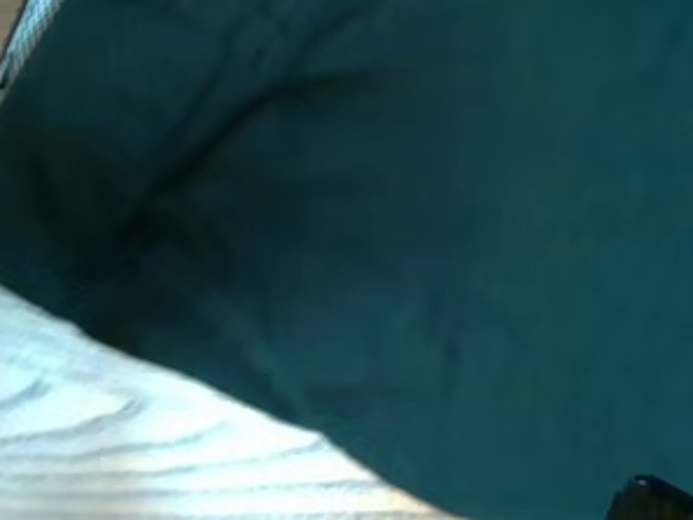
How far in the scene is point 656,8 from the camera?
0.676ft

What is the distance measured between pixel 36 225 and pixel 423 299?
0.118 meters

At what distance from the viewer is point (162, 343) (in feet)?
0.756

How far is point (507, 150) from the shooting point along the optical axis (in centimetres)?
22.1

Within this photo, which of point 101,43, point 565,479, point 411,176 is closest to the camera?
point 101,43

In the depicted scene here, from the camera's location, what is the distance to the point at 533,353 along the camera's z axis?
0.828 ft

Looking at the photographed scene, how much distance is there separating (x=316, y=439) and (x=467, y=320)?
0.215 feet

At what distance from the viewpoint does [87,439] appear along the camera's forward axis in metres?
0.245

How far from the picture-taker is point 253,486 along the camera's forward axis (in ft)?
0.867

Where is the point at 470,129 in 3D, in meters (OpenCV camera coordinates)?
(0.034, -0.037, 0.217)

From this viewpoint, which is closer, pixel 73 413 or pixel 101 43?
pixel 101 43

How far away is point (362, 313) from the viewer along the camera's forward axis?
0.237m

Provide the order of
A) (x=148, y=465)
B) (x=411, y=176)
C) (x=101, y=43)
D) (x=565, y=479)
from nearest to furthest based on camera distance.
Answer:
(x=101, y=43) < (x=411, y=176) < (x=148, y=465) < (x=565, y=479)

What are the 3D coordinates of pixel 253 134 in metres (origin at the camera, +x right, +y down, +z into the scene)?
(-0.026, -0.035, 0.207)

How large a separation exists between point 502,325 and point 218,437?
0.327 ft

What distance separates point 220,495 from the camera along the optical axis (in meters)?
0.264

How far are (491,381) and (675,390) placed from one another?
0.063 m

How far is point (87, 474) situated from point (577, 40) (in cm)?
20.3

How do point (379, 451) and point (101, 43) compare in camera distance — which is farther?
point (379, 451)

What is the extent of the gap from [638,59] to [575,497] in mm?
152

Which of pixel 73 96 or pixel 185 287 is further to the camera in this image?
pixel 185 287

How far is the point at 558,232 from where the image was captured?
0.235m

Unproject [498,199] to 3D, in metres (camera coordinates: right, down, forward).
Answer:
(0.043, -0.018, 0.228)
